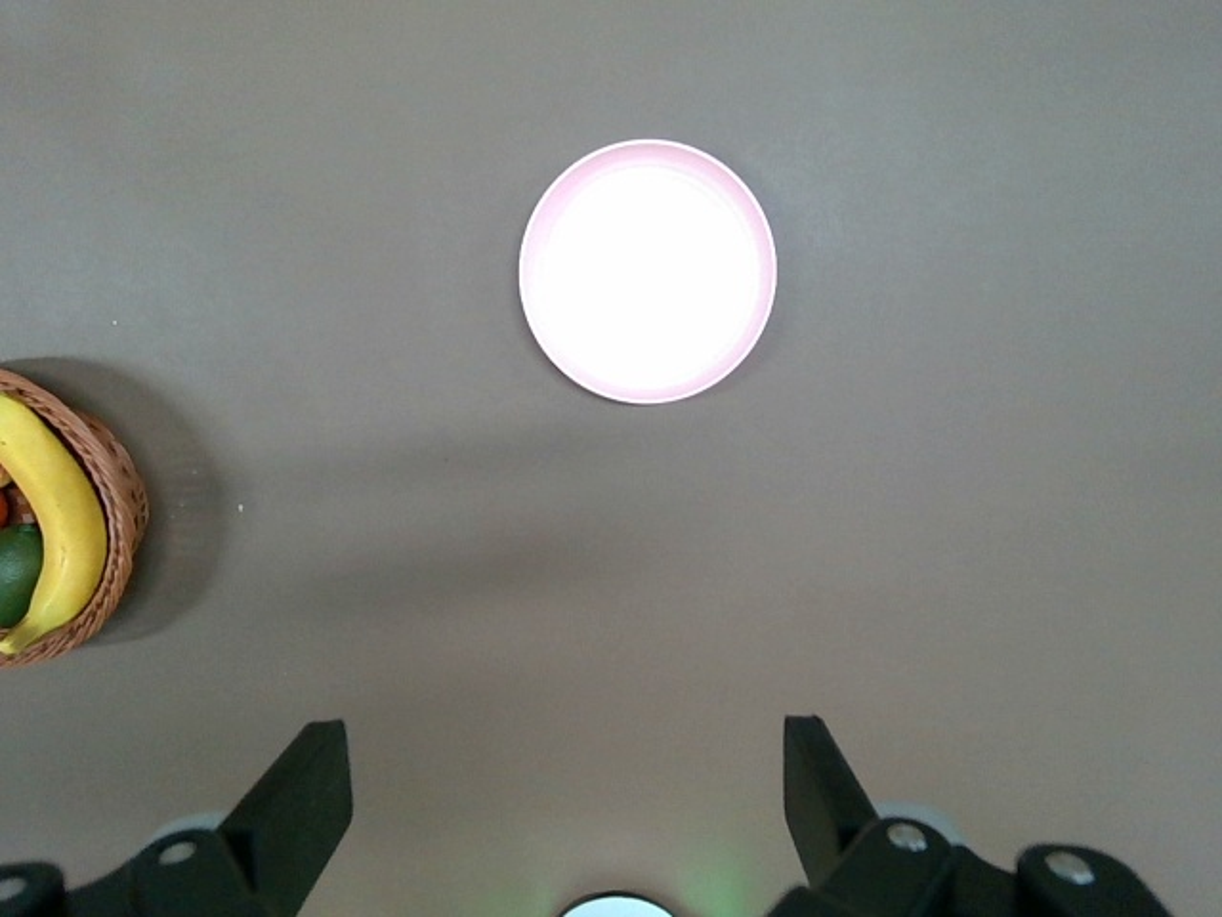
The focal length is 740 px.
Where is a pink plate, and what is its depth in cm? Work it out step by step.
Location: (646, 268)
Endpoints: (647, 140), (647, 404)
Apparent size = 404 - 140 = 264 px
Actual size ≈ 19.7 cm
Depth = focal length · actual size / apparent size = 740 · 19.7 / 264 = 55.2 cm
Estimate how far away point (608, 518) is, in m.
0.62
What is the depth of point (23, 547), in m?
0.58
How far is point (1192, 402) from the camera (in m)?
0.60
